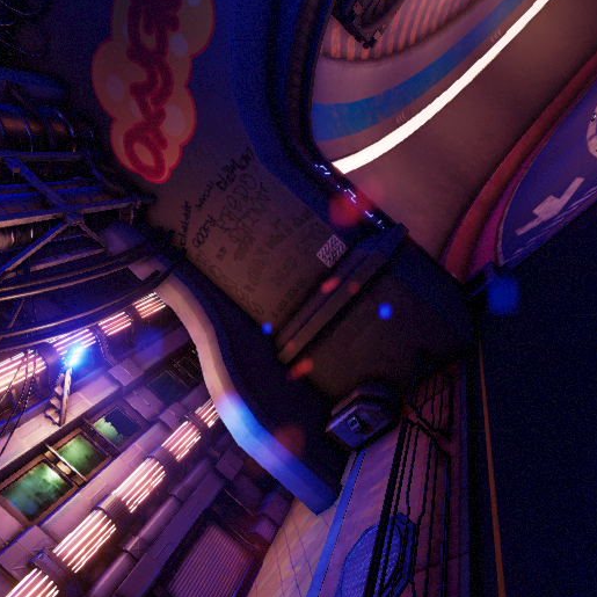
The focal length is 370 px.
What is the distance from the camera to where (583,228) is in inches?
422

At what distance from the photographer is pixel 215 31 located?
10847 millimetres

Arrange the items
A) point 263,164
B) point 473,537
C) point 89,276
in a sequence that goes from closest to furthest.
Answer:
point 473,537
point 89,276
point 263,164

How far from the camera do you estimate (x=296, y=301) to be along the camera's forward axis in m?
12.8

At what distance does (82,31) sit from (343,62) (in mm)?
11155

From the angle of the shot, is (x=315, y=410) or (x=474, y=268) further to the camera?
(x=474, y=268)

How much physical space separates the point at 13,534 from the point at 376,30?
73.9 ft

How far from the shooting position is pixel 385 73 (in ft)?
75.8

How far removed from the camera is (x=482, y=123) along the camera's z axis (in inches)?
1208

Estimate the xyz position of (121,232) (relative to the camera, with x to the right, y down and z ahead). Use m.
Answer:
(-5.75, -2.10, 12.61)

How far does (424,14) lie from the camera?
24.7 m

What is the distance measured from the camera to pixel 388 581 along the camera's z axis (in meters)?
5.73

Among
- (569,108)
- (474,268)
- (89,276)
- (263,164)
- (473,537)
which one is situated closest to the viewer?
(473,537)

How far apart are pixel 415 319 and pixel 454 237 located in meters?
11.2

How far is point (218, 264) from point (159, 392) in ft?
17.1

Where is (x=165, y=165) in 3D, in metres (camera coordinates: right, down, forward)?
(-4.40, -4.38, 12.91)

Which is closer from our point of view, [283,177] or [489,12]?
[283,177]

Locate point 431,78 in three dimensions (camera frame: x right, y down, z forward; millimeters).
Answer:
(10340, -16828, 29177)

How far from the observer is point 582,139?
1925cm

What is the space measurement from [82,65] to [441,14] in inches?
998

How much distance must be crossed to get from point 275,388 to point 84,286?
907 cm

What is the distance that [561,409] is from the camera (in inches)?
234
